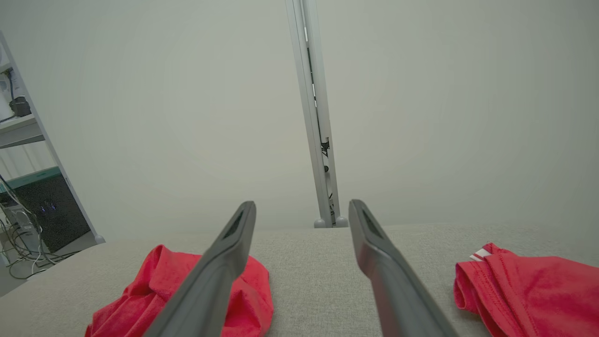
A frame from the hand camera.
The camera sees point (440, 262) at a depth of 12.0 in.
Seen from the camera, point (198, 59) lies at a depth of 25.0 in.
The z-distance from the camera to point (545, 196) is 23.4 in.
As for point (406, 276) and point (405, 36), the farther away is point (405, 36).
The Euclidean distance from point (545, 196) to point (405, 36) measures 22.4 in.
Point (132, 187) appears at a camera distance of 32.6 in.
